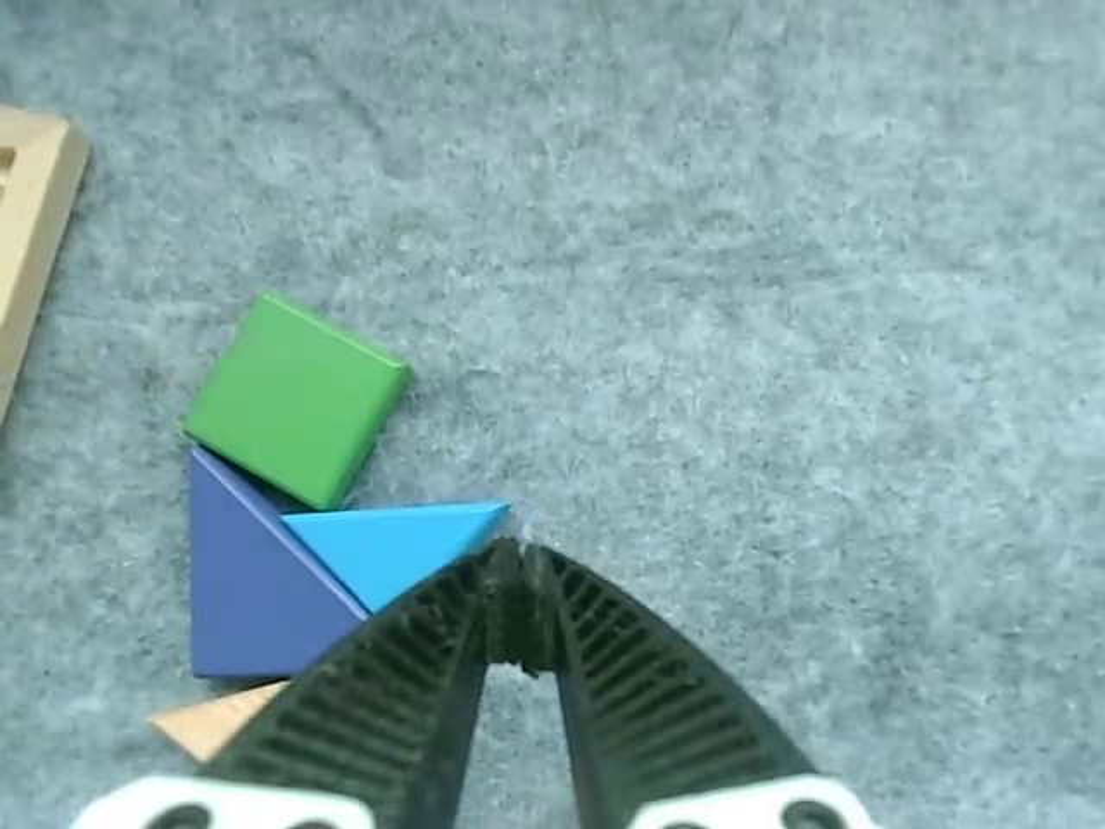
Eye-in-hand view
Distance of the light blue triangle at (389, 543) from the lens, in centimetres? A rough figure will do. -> 16 centimetres from the camera.
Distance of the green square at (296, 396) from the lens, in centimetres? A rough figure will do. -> 16 centimetres from the camera.
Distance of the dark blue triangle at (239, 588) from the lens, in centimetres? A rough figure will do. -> 16 centimetres from the camera.
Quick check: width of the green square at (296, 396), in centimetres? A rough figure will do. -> I'd estimate 4 centimetres.
